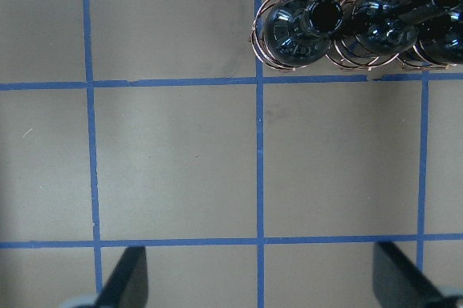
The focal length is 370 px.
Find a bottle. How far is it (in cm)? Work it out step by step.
Position in the image: (287, 25)
Edge pixels: (270, 11), (330, 43)
Apparent span = sqrt((330 - 270)^2 + (43 - 11)^2) = 68 px
Physical span: about 6.7 cm
Depth = focal length * physical span / apparent span = 370 * 6.7 / 68 = 36.5 cm
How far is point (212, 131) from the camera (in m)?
0.54
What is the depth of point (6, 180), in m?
0.55
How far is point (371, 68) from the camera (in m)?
0.52
